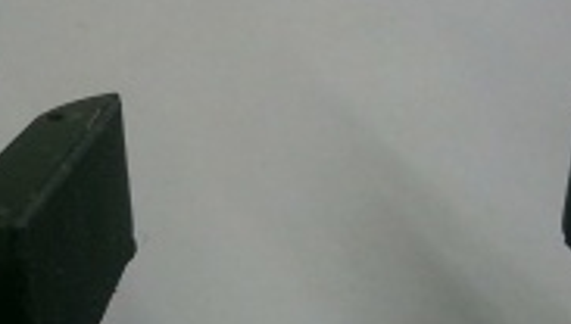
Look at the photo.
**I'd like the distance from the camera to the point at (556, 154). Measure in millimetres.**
160mm.

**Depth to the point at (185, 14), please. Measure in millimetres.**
212mm.

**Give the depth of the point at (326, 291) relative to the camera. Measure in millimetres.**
156mm.

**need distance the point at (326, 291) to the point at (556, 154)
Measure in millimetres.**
64mm.

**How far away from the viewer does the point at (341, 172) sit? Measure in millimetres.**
171mm.

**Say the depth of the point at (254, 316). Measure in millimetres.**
156mm.

